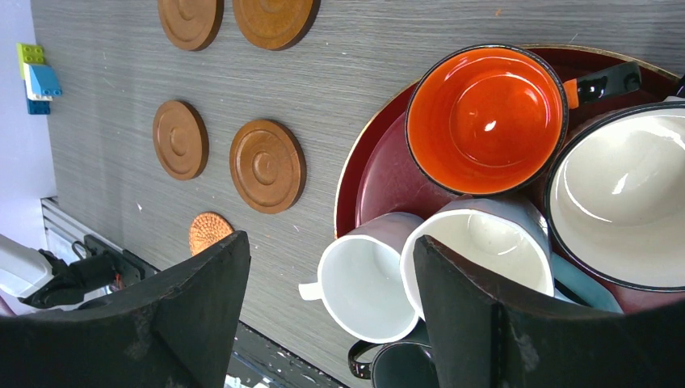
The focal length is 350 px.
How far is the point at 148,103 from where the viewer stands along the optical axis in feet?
1.682

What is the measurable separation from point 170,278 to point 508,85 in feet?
0.848

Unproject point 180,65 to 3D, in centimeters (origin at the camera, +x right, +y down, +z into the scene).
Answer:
(-20.8, -17.5, 45.8)

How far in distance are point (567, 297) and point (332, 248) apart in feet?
0.515

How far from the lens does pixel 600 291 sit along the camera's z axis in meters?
0.201

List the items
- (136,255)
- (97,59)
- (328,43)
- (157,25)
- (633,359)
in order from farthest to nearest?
(136,255), (97,59), (157,25), (328,43), (633,359)

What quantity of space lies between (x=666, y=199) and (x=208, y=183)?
0.465m

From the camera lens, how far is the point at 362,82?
329mm

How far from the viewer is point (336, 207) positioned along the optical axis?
1.122ft

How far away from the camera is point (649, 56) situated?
0.221m

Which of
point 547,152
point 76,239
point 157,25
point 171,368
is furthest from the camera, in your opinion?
point 76,239

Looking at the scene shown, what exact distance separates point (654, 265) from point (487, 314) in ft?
0.522

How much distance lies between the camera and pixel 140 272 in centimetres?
62.3

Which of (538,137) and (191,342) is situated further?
(538,137)

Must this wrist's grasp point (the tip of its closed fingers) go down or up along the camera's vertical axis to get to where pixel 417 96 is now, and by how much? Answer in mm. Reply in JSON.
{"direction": "up", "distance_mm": 81}

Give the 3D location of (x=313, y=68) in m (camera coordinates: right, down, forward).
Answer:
(-0.026, -0.132, 0.353)

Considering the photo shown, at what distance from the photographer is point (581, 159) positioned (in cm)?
24.3

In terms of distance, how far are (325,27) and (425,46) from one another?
0.103 m

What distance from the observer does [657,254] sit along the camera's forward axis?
180 mm

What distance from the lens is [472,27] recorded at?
0.270 meters

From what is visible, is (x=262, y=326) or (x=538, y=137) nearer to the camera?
(x=538, y=137)

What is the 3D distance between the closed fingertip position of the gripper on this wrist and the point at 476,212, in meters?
0.086

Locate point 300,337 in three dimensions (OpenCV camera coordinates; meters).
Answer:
(-0.048, 0.178, 0.447)

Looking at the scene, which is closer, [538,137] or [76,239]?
[538,137]

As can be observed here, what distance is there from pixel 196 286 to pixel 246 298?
0.421 metres

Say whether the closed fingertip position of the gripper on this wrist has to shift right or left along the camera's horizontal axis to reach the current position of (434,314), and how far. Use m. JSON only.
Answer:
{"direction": "right", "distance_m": 0.036}

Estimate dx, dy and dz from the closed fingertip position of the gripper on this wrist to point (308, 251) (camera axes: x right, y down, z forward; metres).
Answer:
(-0.032, 0.044, 0.260)
